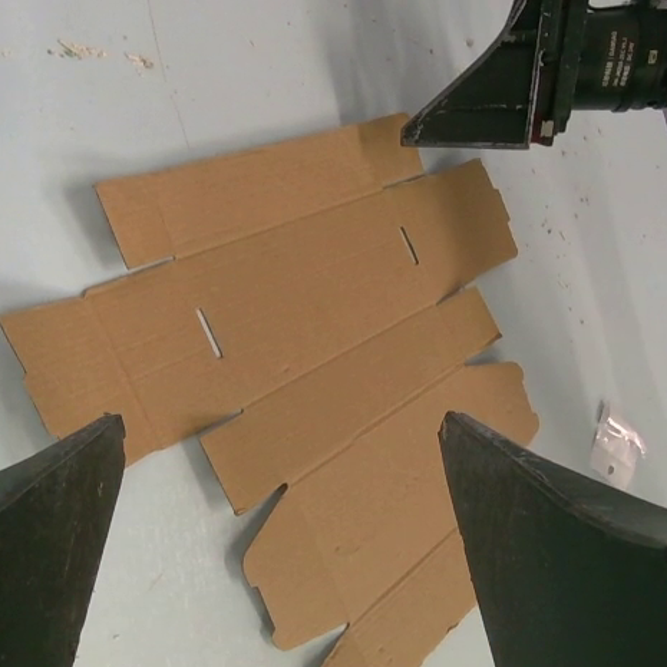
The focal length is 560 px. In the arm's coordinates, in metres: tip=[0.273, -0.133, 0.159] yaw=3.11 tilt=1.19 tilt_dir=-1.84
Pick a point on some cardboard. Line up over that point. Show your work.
Cardboard: at (304, 307)
Spot straight below the gripper: (123, 460)
Gap right in the picture ~ 0.105 m
Gap up in the picture ~ 0.095 m
Picture right, in the arm's axes = (cos(yaw), sin(yaw)) = (cos(3.11), sin(3.11)) = (-1.000, 0.032)
Picture up, in the arm's axes = (-sin(yaw), cos(yaw)) = (-0.032, -1.000)
Move = gap right * picture right + gap up * picture up = 0.105 * (-1.000, 0.032) + 0.095 * (-0.032, -1.000) = (-0.108, -0.092) m
New position = tip + move = (0.273, -0.133) + (-0.108, -0.092) = (0.165, -0.225) m
Length of the move = sqrt((-0.108)**2 + (-0.092)**2) = 0.142 m
Lined up already (within 0.02 m)? 0.142 >= 0.02, so no
